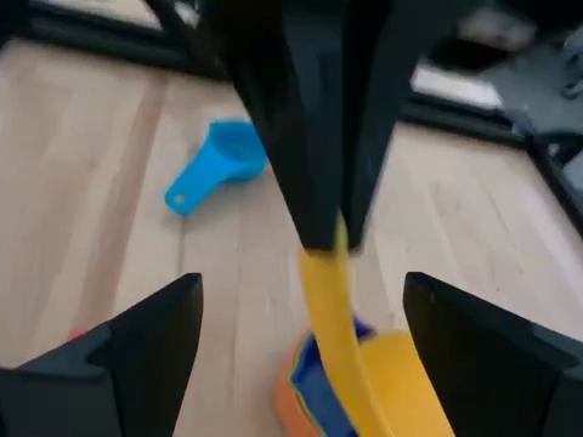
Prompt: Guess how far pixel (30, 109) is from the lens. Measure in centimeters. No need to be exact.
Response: 37 cm

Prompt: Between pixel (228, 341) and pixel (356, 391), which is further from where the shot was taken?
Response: Pixel (228, 341)

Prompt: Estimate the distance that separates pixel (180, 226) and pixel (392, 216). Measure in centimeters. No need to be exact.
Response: 23 cm

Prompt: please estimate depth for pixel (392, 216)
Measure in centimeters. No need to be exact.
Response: 44 cm

